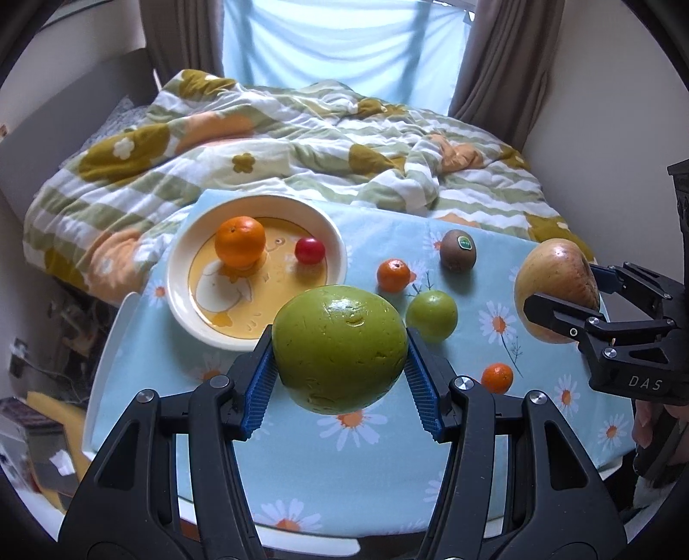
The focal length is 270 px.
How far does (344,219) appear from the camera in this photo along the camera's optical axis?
358 millimetres

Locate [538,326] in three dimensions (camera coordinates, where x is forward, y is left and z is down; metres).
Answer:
(0.132, -0.125, 0.040)

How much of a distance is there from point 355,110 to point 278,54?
0.671 meters

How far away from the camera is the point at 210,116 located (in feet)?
2.227

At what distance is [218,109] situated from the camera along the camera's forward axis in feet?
2.320

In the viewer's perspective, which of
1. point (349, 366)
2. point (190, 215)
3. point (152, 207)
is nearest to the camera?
point (349, 366)

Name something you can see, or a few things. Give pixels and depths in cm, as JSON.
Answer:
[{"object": "small red fruit", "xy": [310, 250], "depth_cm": 28.3}, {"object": "small green fruit", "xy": [431, 315], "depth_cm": 23.4}, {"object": "daisy-print cloth", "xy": [430, 452], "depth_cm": 19.5}, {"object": "kiwi", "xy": [457, 250], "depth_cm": 30.2}, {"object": "large green fruit", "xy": [340, 347], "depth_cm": 8.5}, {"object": "plate", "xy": [183, 267], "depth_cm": 26.9}]

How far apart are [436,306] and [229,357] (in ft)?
0.680

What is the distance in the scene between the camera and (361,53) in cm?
108.5

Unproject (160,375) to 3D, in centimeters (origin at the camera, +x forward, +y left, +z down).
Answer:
(20.9, 18.8, 11.6)

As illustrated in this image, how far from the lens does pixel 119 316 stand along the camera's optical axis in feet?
0.655

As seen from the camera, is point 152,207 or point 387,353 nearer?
point 387,353

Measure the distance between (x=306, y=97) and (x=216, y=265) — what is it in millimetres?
1005

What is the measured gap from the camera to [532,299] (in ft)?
0.418

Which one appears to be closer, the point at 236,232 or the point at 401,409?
the point at 401,409

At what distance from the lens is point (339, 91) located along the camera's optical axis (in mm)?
1017

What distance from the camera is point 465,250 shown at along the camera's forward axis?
30.0 cm

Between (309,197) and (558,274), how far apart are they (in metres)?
0.543
